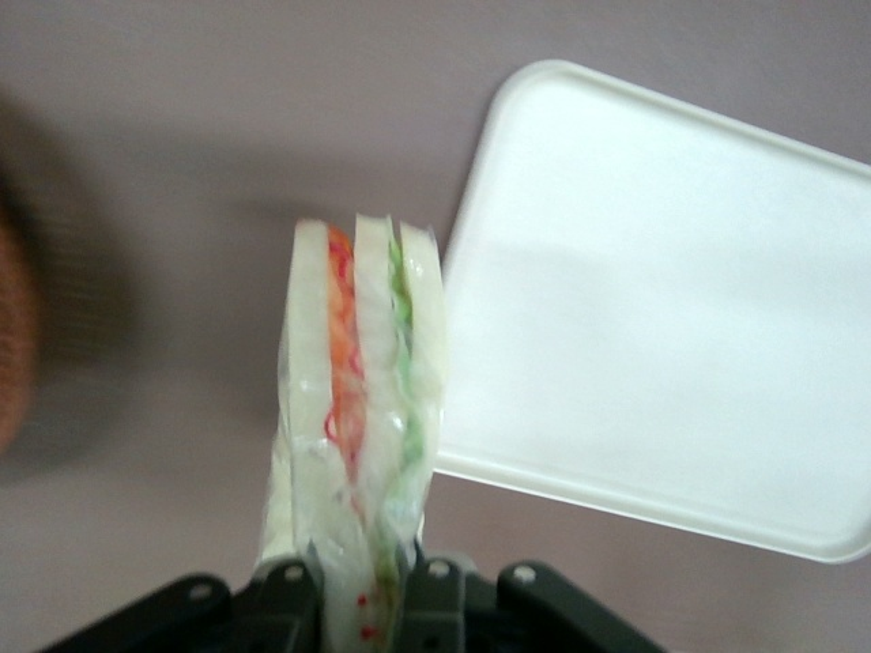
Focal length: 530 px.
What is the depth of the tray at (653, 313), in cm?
36.0
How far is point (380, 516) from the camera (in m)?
0.132
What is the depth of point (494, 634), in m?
0.103
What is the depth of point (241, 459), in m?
0.375
